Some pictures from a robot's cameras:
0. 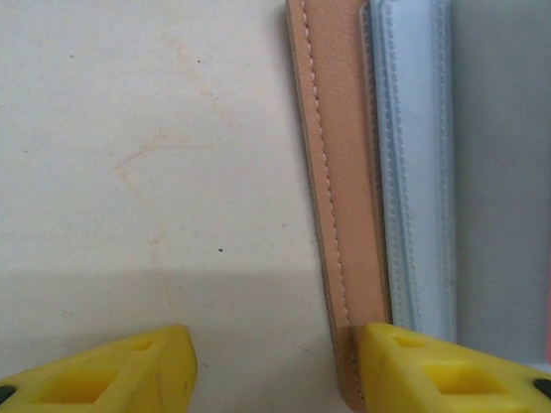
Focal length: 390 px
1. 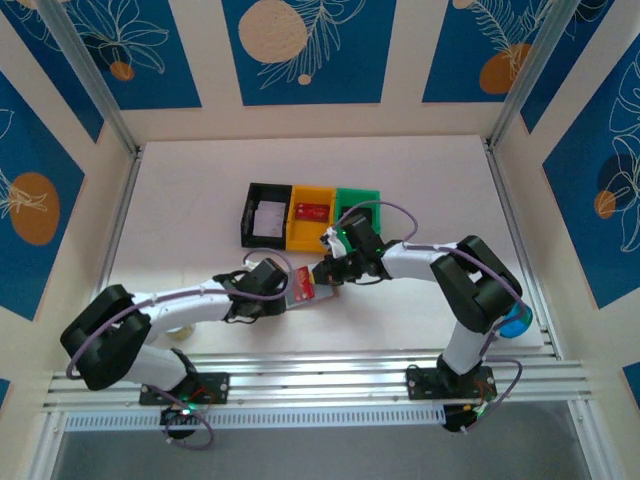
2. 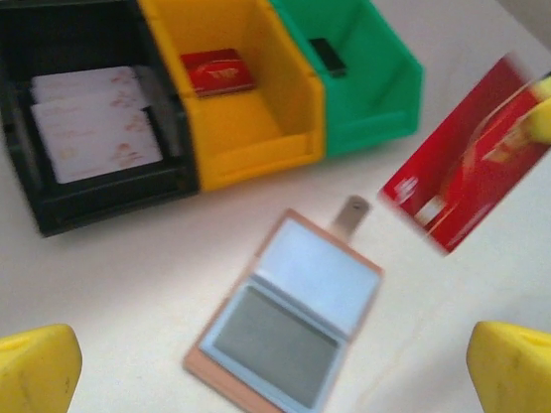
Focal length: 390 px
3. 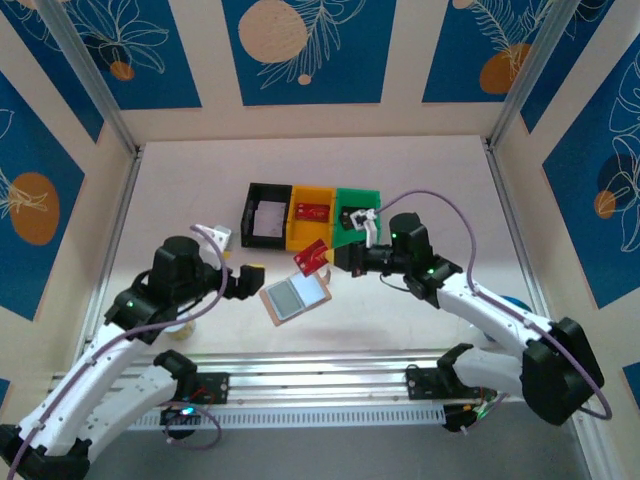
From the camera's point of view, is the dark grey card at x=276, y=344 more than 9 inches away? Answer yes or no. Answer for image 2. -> yes
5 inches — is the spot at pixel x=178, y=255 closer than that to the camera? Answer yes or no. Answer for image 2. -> no
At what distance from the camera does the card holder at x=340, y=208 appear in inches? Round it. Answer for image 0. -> 3
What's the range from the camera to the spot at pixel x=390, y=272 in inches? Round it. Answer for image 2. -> 14
